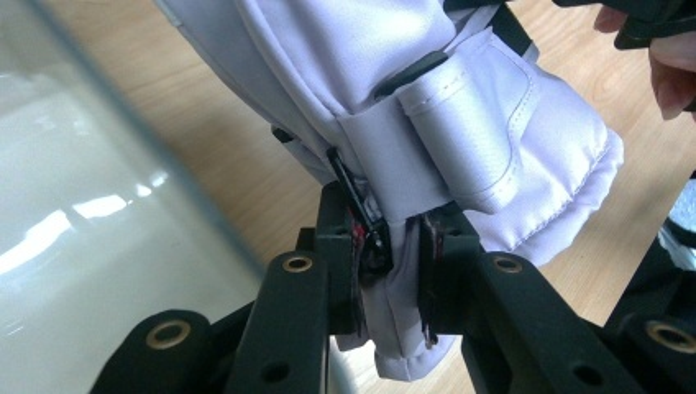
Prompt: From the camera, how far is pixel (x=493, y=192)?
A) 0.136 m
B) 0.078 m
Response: B

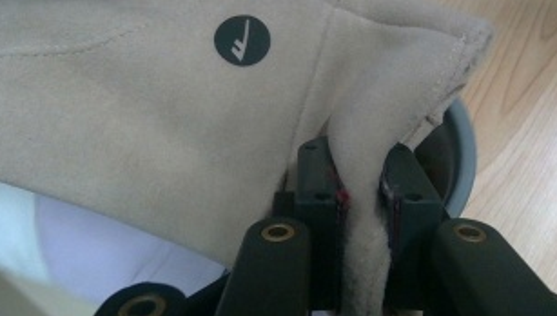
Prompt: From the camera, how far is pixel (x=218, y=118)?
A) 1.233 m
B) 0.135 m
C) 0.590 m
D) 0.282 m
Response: B

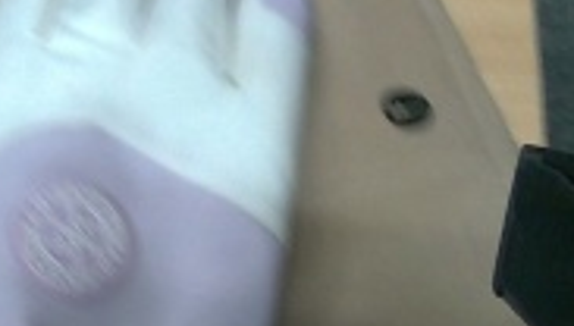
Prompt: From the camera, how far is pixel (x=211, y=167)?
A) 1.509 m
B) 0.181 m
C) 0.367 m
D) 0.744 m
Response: B

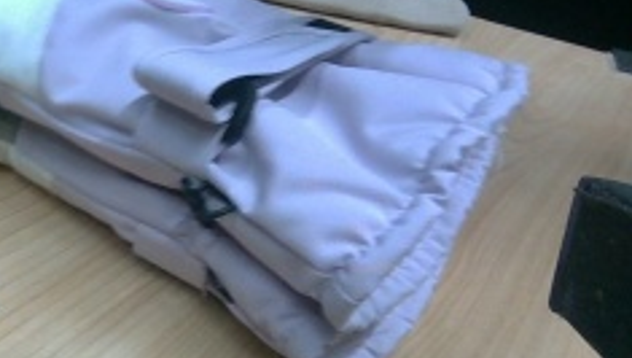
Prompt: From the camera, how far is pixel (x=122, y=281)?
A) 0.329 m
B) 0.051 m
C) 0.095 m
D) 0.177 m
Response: D

